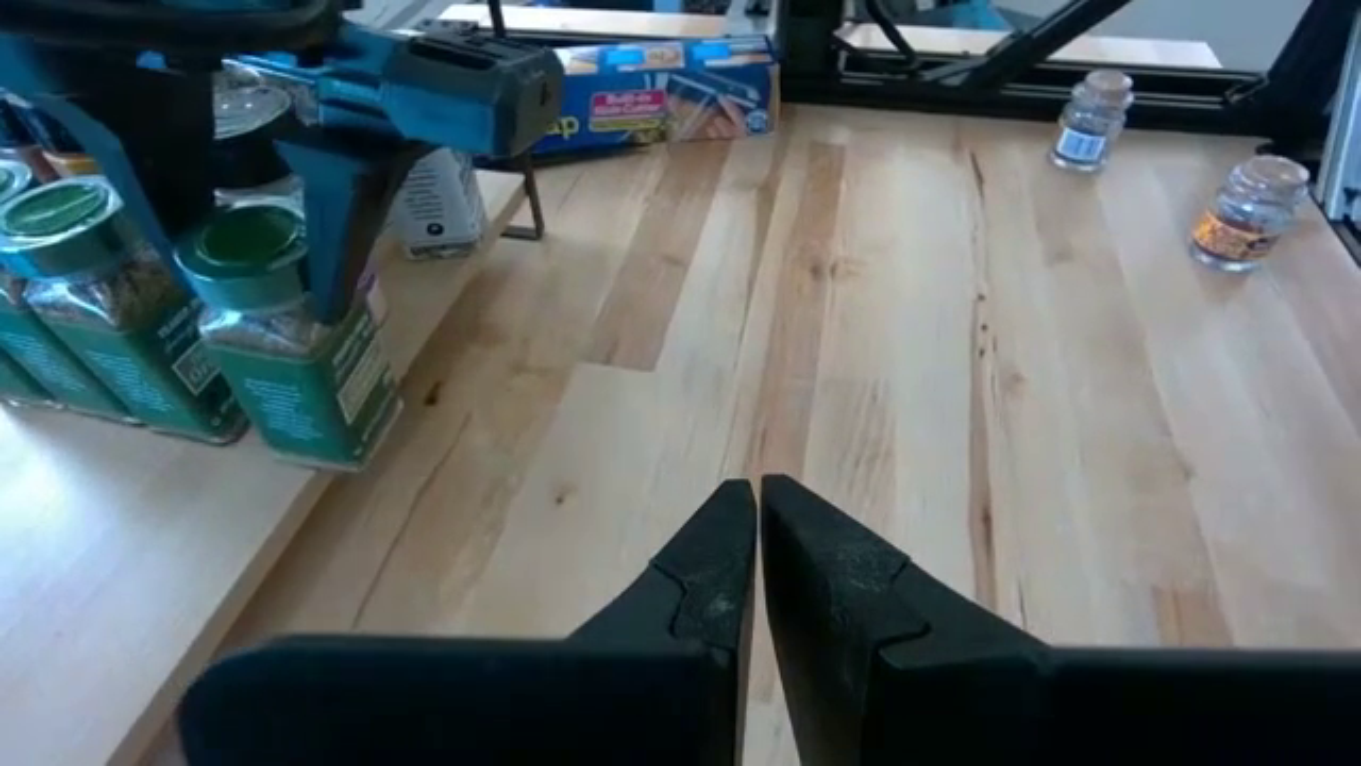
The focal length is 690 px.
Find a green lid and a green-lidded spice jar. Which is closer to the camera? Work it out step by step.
Green lid: pixel (243, 252), depth: about 21.9 cm
Green-lidded spice jar: pixel (305, 369), depth: about 24.3 cm
Depths: 21.9 < 24.3
Answer: green lid
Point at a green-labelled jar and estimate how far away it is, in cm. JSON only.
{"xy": [39, 362], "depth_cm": 28.0}
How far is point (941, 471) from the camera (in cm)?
33.1
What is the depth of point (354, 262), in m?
0.224
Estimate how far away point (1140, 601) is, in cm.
28.5
